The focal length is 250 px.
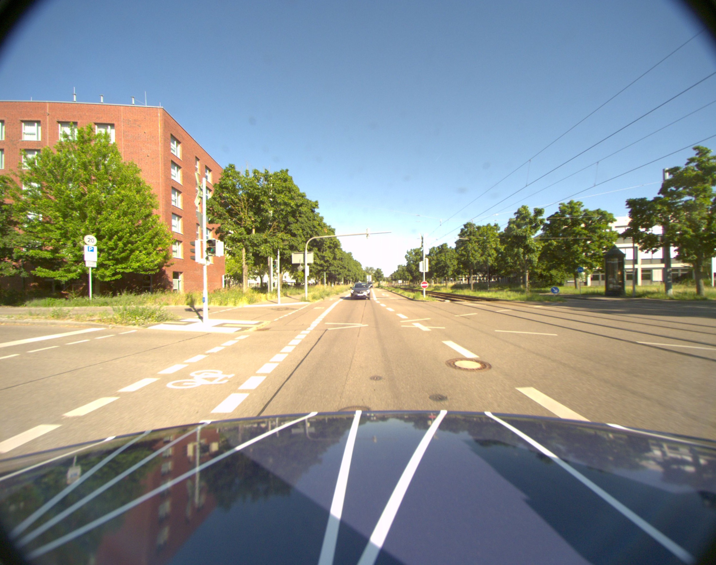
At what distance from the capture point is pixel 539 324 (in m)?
9.63

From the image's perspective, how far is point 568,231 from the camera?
32.5 meters

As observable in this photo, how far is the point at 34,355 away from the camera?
5.80 metres

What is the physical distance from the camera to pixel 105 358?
18.6 ft

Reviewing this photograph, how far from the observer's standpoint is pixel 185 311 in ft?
43.7

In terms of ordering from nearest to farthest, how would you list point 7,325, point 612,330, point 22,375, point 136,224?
1. point 22,375
2. point 612,330
3. point 7,325
4. point 136,224

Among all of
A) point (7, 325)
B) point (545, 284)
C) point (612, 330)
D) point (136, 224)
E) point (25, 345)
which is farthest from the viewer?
point (545, 284)

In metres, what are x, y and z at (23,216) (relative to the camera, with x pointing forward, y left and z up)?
(15.25, 20.34, 4.16)

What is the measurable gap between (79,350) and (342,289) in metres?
29.4

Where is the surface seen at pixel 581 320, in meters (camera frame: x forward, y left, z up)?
(10.22, -9.01, -1.43)

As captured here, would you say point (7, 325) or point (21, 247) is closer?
point (7, 325)

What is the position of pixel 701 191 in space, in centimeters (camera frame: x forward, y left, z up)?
(1882, -2560, 704)

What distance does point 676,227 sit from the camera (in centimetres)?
1960

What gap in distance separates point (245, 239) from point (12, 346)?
14486 millimetres

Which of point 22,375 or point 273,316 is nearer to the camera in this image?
point 22,375

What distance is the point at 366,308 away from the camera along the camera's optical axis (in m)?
16.5

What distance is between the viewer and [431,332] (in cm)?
835

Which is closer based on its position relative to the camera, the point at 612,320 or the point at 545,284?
the point at 612,320

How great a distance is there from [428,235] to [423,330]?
14793 millimetres

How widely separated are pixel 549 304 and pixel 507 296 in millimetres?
6500

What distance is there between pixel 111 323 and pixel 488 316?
14758mm

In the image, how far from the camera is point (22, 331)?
8252 millimetres

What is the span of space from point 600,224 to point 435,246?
27753mm
